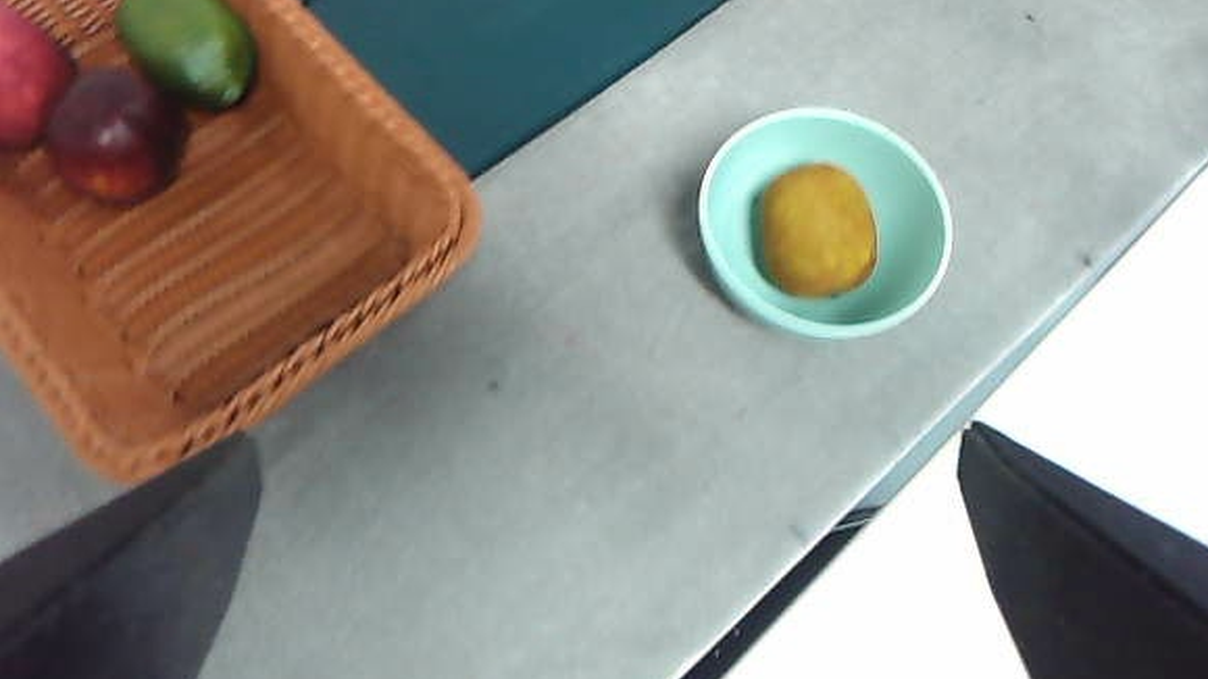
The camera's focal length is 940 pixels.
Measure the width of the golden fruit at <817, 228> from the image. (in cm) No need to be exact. 6 cm
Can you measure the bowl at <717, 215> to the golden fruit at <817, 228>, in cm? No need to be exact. 5 cm
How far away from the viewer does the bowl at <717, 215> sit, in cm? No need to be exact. 49 cm
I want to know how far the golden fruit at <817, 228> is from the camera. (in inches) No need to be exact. 18 in
